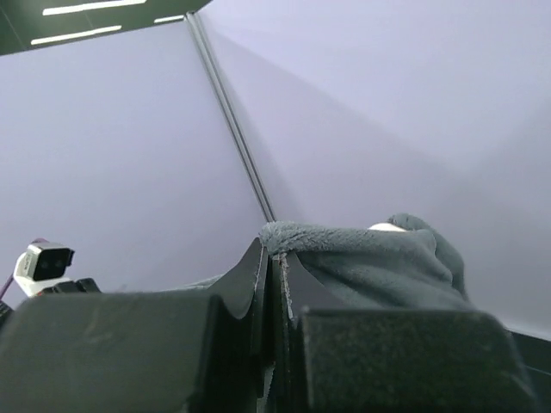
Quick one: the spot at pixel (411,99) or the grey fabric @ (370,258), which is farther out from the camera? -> the spot at pixel (411,99)
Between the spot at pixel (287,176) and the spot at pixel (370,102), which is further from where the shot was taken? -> the spot at pixel (287,176)
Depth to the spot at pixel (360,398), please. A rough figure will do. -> 30mm
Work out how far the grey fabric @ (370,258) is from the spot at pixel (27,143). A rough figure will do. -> 836mm
